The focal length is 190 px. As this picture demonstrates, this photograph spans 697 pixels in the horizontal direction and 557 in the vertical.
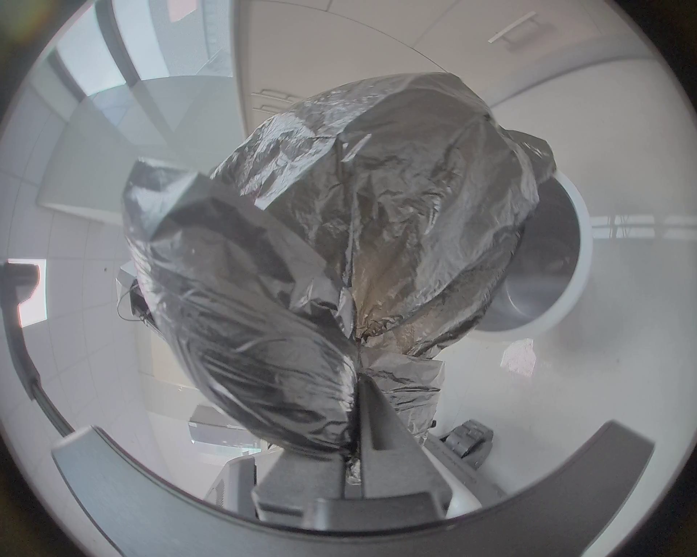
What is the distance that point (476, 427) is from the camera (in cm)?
28.2

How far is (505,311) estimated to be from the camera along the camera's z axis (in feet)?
1.068

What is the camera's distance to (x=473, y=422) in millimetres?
306
